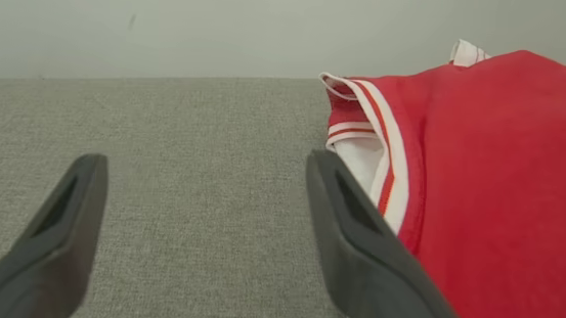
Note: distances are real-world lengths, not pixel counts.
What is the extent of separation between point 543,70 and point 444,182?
3.85 inches

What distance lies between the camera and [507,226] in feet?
0.601

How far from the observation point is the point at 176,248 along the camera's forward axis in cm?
21.4

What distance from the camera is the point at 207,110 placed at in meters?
0.307

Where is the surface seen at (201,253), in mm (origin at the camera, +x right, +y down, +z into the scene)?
(-35, 39, 214)

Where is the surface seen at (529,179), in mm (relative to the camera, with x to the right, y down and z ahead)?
(88, 7, 192)

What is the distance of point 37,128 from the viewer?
27.4cm

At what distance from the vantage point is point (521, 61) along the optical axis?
244 millimetres

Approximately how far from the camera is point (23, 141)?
260mm

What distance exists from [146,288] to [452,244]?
0.369 feet

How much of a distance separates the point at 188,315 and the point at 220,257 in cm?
3.0

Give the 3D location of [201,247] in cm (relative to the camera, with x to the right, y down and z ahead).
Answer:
(-3.5, 3.8, 21.6)

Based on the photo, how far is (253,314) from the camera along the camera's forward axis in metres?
0.194

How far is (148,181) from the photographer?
0.808 feet

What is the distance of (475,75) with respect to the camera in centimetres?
23.4

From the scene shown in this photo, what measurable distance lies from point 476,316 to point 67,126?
22.4cm
